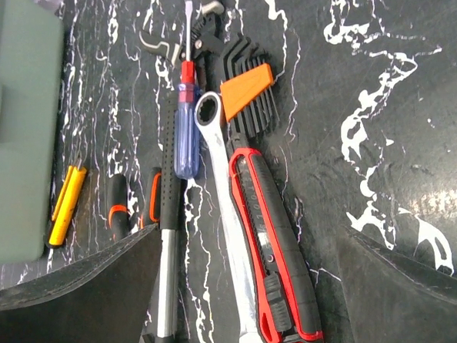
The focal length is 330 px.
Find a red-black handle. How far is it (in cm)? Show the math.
Position in the image: (288, 310)
Edges: (253, 263), (301, 253)
Size in the image = √((301 - 253)² + (263 - 253)²) = 49 px
Physical size ≈ 3.1 cm
Depth = focal length × physical size / size in the image = 330 × 3.1 / 49 = 20.9 cm
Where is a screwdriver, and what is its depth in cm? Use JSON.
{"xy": [188, 136], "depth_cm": 28.3}
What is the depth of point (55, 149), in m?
0.521
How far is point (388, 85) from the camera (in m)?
0.189
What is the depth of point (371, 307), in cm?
10.4
